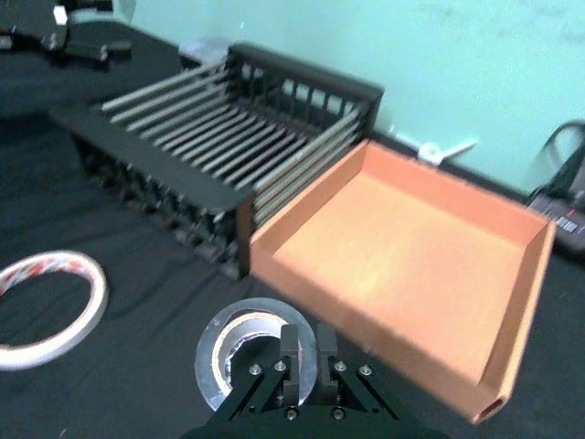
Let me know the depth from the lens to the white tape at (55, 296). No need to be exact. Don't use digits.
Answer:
Two hundred eighty millimetres
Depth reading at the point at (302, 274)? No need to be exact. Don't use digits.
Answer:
Two hundred sixty-four millimetres
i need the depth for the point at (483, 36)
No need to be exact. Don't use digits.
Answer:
Three hundred sixty-seven millimetres
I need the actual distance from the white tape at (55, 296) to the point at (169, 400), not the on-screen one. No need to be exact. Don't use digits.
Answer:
One hundred thirty millimetres
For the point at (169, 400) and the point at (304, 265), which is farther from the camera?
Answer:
The point at (304, 265)
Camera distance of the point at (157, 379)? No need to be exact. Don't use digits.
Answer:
Two hundred forty millimetres
